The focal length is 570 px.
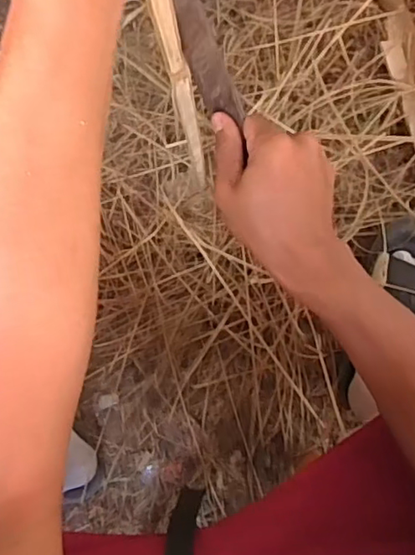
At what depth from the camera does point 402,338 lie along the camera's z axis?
1.275 ft

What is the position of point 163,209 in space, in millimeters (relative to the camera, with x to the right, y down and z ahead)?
(-63, -97, 824)

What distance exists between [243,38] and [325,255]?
0.53 meters

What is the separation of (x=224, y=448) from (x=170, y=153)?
0.43m

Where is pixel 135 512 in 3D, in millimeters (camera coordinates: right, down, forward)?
(-103, 339, 817)

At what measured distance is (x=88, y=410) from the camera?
840 millimetres

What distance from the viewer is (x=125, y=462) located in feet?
2.73

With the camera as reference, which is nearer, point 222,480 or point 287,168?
point 287,168

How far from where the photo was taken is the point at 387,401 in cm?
39.5

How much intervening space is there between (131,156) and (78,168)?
0.63 meters

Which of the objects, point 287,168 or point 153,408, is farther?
point 153,408

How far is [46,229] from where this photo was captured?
0.731ft

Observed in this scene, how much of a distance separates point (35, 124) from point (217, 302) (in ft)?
1.94

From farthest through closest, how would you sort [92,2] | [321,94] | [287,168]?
[321,94] → [287,168] → [92,2]

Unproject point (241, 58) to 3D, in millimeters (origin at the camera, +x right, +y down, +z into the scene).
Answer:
(47, -307, 819)

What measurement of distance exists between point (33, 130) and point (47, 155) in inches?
0.40

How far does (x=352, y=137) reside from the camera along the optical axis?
755 millimetres

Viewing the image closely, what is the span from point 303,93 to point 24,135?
2.122 ft

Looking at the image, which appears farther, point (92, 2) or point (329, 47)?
point (329, 47)

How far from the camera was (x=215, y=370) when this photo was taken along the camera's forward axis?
0.82m

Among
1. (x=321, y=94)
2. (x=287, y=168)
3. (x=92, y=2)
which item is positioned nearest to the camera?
(x=92, y=2)

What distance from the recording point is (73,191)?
0.23 metres

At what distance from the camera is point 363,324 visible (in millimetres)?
391
